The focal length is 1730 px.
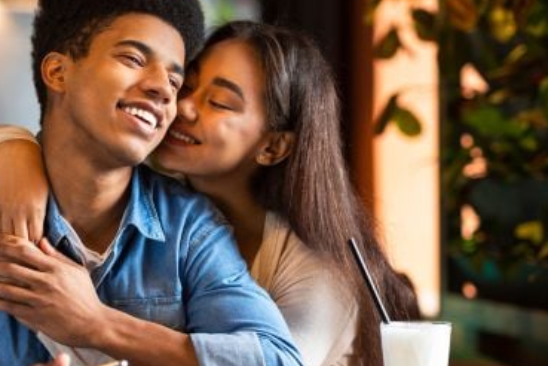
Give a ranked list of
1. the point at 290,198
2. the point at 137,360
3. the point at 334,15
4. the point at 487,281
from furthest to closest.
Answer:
the point at 334,15 > the point at 487,281 > the point at 290,198 > the point at 137,360

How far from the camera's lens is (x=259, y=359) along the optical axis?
2.02 metres

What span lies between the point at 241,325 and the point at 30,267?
26 centimetres

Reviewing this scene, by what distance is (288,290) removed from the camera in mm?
2355

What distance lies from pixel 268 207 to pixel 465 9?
696 millimetres

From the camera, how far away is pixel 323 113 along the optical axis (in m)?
2.47

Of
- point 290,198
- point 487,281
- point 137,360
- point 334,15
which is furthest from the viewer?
point 334,15

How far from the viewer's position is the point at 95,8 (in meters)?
2.25

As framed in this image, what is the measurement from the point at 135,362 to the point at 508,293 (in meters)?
1.36

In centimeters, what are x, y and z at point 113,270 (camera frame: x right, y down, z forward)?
(-20, 11, 219)

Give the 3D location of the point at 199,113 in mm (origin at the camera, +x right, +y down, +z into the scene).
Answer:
(-103, -96, 2405)

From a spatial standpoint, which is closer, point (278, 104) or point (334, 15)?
point (278, 104)

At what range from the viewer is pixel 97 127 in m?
2.18

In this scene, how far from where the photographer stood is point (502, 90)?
3.15 metres

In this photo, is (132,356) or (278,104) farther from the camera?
(278,104)

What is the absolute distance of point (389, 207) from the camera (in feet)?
16.0

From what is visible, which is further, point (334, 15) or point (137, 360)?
point (334, 15)

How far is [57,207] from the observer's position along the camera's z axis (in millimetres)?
2222

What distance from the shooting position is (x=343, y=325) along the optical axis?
93.6 inches

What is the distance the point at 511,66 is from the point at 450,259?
58 centimetres

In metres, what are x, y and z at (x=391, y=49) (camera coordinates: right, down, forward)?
(0.22, -0.25, 3.26)

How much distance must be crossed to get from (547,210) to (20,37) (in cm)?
295

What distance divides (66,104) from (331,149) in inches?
15.8
